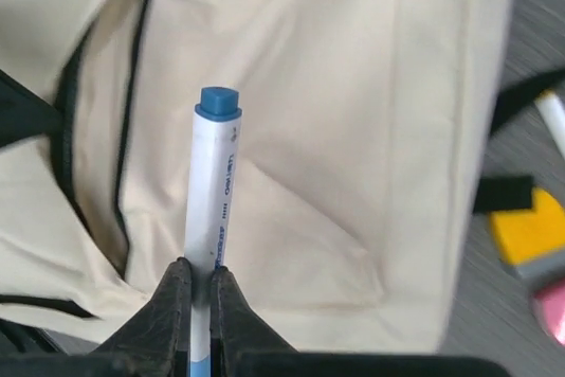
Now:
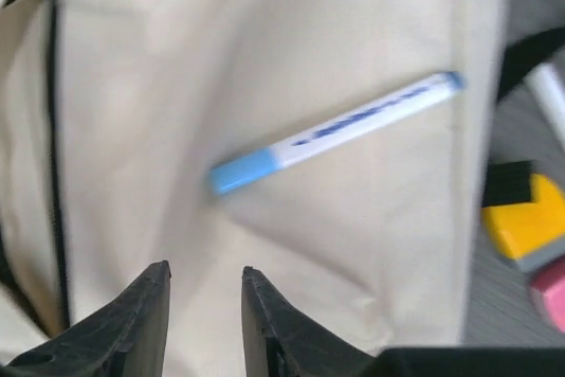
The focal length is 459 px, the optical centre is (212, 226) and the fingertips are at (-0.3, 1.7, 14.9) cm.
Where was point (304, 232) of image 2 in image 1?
[315, 187]
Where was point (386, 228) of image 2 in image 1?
[388, 197]
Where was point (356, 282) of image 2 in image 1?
[354, 236]
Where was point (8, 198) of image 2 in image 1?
[83, 139]
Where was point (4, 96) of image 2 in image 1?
[95, 66]
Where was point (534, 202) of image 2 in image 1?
[535, 212]
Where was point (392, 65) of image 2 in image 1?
[404, 61]
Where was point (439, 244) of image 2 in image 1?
[435, 219]
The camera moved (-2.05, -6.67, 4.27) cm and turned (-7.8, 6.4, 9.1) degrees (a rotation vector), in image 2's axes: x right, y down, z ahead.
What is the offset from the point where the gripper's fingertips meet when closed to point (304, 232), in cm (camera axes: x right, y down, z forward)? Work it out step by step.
Same point in image 1: (315, 187)
Lens distortion: small
With the camera's turn undone = (315, 187) rotated by (7.8, -6.4, -9.1) degrees = (252, 112)
Shift in y = 112 − 232 = -120 px
Pixels from centre = 112 − 226 = -114 px
Depth = (focal length × move down − pixels from centre × move ahead) ÷ shift = (459 × (-6.67) − (-114) × 4.27) ÷ (-120) = (-3061.53 − (-486.78)) ÷ (-120) = -2574.75 ÷ (-120) = 21.5 cm
Right of the camera = (x − centre x) × depth ÷ focal length = (304 − 212) × 21.5 ÷ 459 = 4.3 cm
Down from the camera = (y − centre y) × depth ÷ focal length = (232 − 226) × 21.5 ÷ 459 = 0.3 cm
From the fingertips = (right, down, depth) − fingertips = (4.3, 0.3, 21.5) − (-0.3, 1.7, 14.9) = (4.6, -1.4, 6.6) cm
Is that point where the fingertips would close? no
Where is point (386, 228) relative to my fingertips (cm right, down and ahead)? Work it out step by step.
Same point in image 1: (388, 197)
Lens distortion: small
With the camera's turn undone = (388, 197) rotated by (7.8, -6.4, -9.1) degrees = (323, 112)
Shift in y = 112 − 228 = -116 px
Pixels from centre = 112 − 226 = -114 px
Depth = (focal length × move down − pixels from centre × move ahead) ÷ shift = (459 × (-6.67) − (-114) × 4.27) ÷ (-116) = (-3061.53 − (-486.78)) ÷ (-116) = -2574.75 ÷ (-116) = 22.2 cm
Right of the camera = (x − centre x) × depth ÷ focal length = (386 − 212) × 22.2 ÷ 459 = 8.4 cm
Down from the camera = (y − centre y) × depth ÷ focal length = (228 − 226) × 22.2 ÷ 459 = 0.1 cm
From the fingertips = (right, down, depth) − fingertips = (8.4, 0.1, 22.2) − (-0.3, 1.7, 14.9) = (8.7, -1.6, 7.3) cm
Is that point where the fingertips would close? no
